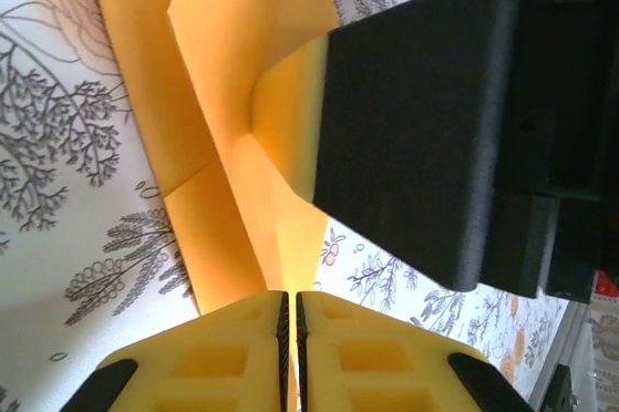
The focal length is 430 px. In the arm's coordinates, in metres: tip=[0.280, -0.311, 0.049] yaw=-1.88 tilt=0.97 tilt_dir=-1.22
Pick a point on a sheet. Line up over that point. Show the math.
Sheet: at (55, 267)
Where the gripper would land: (199, 287)
Offset right in the image ≈ -0.037 m
Offset up in the image ≈ 0.011 m
Image right, in the arm's axes = (cos(yaw), sin(yaw)) = (cos(-1.88), sin(-1.88)) = (-0.304, -0.953)
Image up, in the arm's axes = (-sin(yaw), cos(yaw)) = (0.953, -0.304)
Move = offset right × image right + offset up × image up = -0.037 × (-0.304, -0.953) + 0.011 × (0.953, -0.304) = (0.022, 0.032) m
New position = tip + move = (0.280, -0.311) + (0.022, 0.032) = (0.302, -0.279) m
Length of the move = √(0.022² + 0.032²) = 0.039 m
Lined up before moving (within 0.02 m)? 0.039 ≥ 0.02, so no
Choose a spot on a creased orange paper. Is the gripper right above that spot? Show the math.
Creased orange paper: at (206, 1)
Where the gripper would land: (199, 287)
Offset right in the image ≈ -0.004 m
Offset up in the image ≈ 0.075 m
Image right, in the arm's axes = (cos(yaw), sin(yaw)) = (cos(-1.88), sin(-1.88)) = (-0.304, -0.953)
Image up, in the arm's axes = (-sin(yaw), cos(yaw)) = (0.953, -0.304)
Move = offset right × image right + offset up × image up = -0.004 × (-0.304, -0.953) + 0.075 × (0.953, -0.304) = (0.073, -0.019) m
New position = tip + move = (0.280, -0.311) + (0.073, -0.019) = (0.353, -0.330) m
Length of the move = √(0.073² + (-0.019)²) = 0.075 m
Lined up (within 0.02 m)? 0.075 ≥ 0.02, so no
